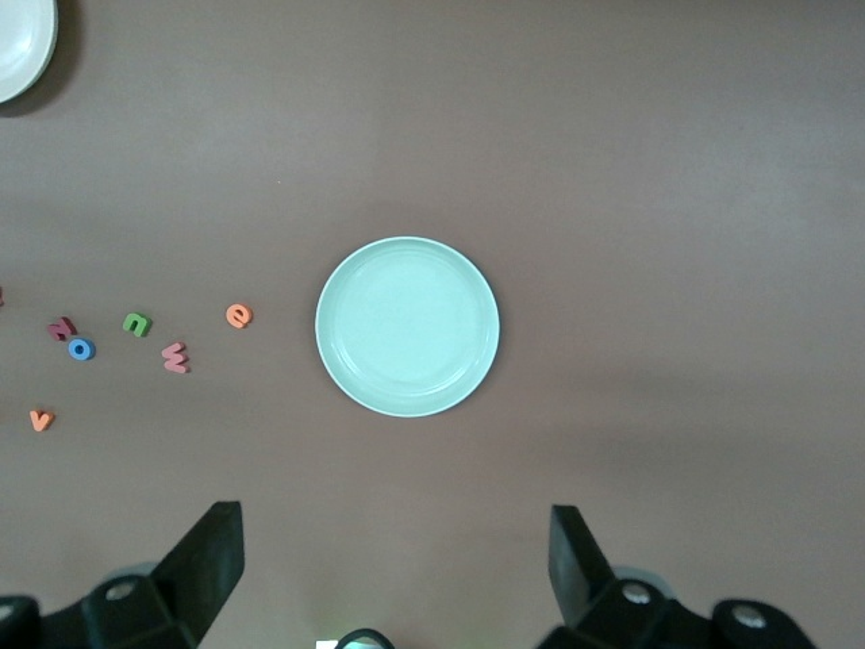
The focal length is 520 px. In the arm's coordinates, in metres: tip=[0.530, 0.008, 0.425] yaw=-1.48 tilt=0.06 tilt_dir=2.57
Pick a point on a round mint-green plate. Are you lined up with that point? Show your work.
Round mint-green plate: at (407, 317)
Spot straight below the gripper: (437, 317)
Offset right in the image ≈ -0.033 m
Offset up in the image ≈ 0.000 m
Image right, in the arm's axes = (cos(yaw), sin(yaw)) = (cos(-1.48), sin(-1.48)) = (0.091, -0.996)
Image up, in the arm's axes = (-sin(yaw), cos(yaw)) = (0.996, 0.091)
Move = offset right × image right + offset up × image up = -0.033 × (0.091, -0.996) + 0.000 × (0.996, 0.091) = (-0.003, 0.033) m
New position = tip + move = (0.530, 0.008) + (-0.003, 0.033) = (0.527, 0.041) m
Distance to move = √((-0.003)² + 0.033²) = 0.033 m
Lined up (within 0.02 m)? 0.033 ≥ 0.02, so no
